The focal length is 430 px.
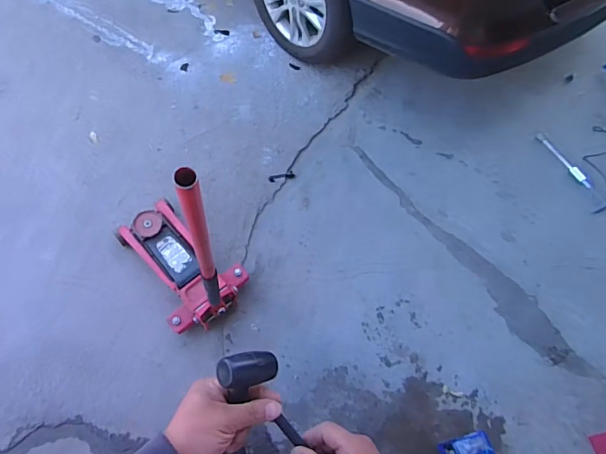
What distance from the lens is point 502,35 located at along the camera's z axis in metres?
1.613

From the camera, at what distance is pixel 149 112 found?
201.6 cm

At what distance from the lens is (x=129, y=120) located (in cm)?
199.0

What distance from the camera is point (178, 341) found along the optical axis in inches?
61.14

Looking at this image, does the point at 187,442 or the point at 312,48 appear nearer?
the point at 187,442

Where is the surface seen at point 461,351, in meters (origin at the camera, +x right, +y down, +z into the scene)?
(0.533, 0.426, 1.522)

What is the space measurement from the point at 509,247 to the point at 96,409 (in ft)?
5.362

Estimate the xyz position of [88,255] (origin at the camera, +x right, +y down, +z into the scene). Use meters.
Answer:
(-0.870, 0.114, 1.687)

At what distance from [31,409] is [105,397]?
0.260m

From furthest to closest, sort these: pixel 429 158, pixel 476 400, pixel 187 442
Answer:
1. pixel 429 158
2. pixel 476 400
3. pixel 187 442

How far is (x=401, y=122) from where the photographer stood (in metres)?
2.064

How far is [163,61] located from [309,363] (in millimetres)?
1690

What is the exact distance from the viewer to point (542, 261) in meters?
1.707

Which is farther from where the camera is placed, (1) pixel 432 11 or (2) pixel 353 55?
(2) pixel 353 55

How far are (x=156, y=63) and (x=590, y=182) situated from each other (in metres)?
2.046

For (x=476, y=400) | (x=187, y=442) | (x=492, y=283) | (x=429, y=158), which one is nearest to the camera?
(x=187, y=442)

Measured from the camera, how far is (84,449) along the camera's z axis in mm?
1381

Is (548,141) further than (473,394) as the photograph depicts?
Yes

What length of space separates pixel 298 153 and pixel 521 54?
90.1cm

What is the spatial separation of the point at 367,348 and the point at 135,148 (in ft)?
4.284

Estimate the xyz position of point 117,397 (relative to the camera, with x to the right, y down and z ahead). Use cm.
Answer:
(-64.7, 59.8, 145.9)

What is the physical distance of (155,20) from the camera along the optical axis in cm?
237.1

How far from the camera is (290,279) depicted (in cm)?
167.1
